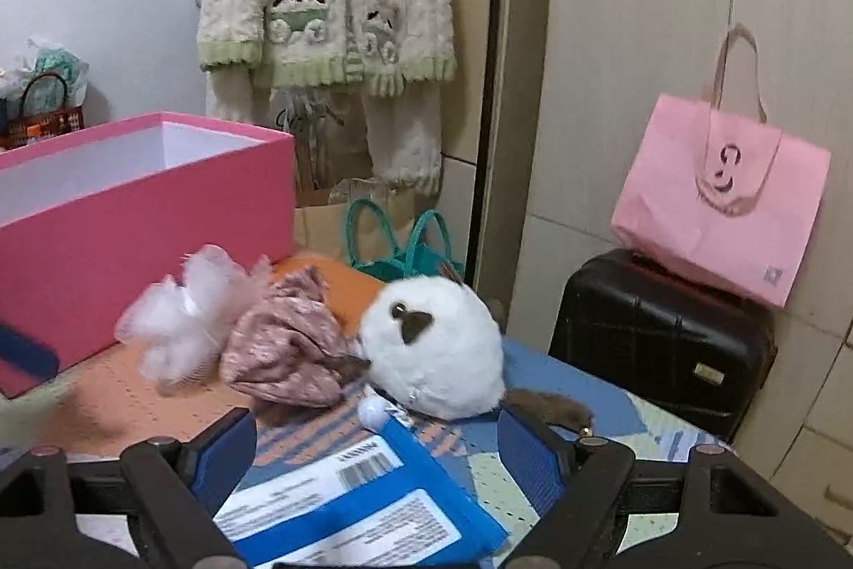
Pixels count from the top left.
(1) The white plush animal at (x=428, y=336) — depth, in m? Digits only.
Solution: 0.270
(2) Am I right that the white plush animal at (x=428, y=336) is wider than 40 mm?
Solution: yes
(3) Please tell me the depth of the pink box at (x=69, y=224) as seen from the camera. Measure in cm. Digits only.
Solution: 27.8
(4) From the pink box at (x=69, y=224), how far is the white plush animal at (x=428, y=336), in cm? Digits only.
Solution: 21.9
